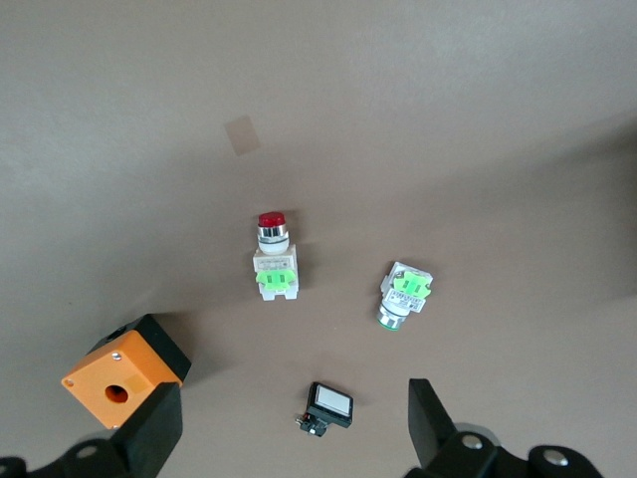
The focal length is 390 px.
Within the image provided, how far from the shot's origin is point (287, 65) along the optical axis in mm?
318

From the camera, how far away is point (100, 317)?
1.320 ft

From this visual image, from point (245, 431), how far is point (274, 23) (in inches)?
16.92

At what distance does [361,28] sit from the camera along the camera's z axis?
308mm

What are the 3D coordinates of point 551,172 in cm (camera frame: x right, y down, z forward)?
(20.9, -6.4, 34.7)

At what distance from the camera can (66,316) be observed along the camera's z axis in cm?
40.2

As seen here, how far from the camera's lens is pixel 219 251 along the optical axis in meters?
0.376

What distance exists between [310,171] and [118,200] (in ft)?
0.593

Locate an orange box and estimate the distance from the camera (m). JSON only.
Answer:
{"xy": [124, 370], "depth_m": 0.348}

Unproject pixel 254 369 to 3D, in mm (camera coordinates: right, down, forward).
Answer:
(-74, 139, 424)

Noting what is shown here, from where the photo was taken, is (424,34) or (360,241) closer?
(424,34)

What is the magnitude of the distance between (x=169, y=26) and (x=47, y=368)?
382 millimetres

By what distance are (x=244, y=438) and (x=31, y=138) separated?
38.5 centimetres

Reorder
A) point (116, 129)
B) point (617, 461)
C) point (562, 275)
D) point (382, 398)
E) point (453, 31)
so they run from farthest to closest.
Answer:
point (617, 461), point (382, 398), point (562, 275), point (116, 129), point (453, 31)

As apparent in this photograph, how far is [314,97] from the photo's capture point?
326 millimetres

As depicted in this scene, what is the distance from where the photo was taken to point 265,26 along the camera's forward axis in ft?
1.009

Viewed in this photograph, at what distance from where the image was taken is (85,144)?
1.118 ft

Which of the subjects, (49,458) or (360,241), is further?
(49,458)
